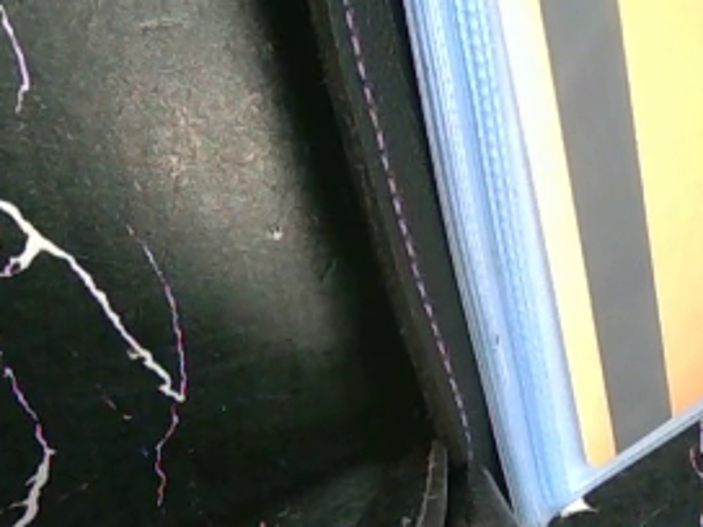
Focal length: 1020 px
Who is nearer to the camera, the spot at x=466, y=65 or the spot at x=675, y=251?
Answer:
The spot at x=466, y=65.
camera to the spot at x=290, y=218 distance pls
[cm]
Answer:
~14.0 cm.
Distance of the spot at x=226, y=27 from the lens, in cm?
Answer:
~12.9 cm.
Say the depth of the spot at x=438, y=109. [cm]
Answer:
~12.7 cm.
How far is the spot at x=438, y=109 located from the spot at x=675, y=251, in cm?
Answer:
~4.8 cm.
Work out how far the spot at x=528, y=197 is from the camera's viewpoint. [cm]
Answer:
~13.4 cm.
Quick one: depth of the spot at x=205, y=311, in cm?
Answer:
~13.9 cm.
